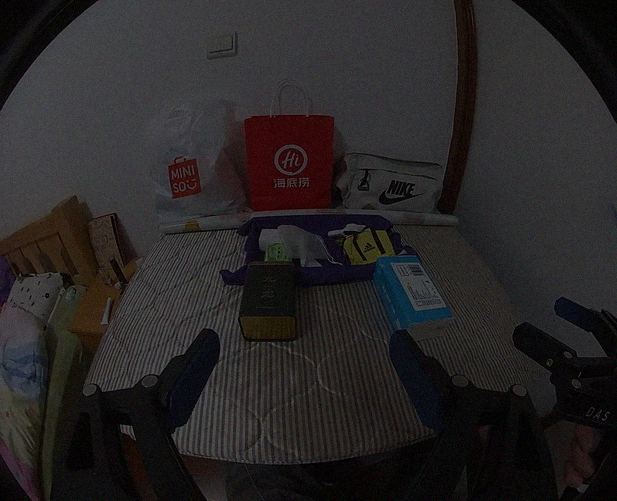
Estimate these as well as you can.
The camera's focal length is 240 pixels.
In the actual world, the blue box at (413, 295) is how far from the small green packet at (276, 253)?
26.4 cm

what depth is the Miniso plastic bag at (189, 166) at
48.6 cm

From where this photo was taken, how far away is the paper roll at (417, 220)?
62.7 cm

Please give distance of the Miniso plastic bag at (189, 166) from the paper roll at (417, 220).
63.0 cm

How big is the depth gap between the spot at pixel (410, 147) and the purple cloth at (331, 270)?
25.6 cm

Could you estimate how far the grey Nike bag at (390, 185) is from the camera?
60.7 cm

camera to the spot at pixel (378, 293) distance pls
43.0 cm

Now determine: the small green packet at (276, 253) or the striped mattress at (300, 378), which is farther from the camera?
the small green packet

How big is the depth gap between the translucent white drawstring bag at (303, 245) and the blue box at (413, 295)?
14.1 cm

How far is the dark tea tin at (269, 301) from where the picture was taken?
32.8 cm

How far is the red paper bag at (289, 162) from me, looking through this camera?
57.2 cm

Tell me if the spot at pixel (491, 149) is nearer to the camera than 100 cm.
yes

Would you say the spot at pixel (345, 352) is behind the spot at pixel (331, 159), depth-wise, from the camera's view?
no

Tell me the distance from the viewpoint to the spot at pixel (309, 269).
42.4 cm

